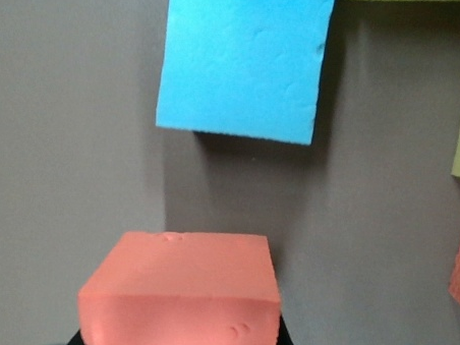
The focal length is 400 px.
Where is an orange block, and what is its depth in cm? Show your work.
Position in the image: (179, 309)
Endpoints: (81, 329), (277, 329)
Size in pixels = 277 − 81 = 196 px
True size ≈ 6.1 cm
Depth = focal length × true size / size in pixels = 400 × 6.1 / 196 = 12.4 cm
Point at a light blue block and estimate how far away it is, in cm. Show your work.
Position in the image: (248, 15)
Endpoints: (167, 34), (323, 52)
Size in pixels = √((323 − 167)² + (52 − 34)²) = 157 px
True size ≈ 5.6 cm
Depth = focal length × true size / size in pixels = 400 × 5.6 / 157 = 14.3 cm
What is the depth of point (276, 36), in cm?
13.8
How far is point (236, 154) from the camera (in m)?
0.20
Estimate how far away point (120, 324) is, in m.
0.12
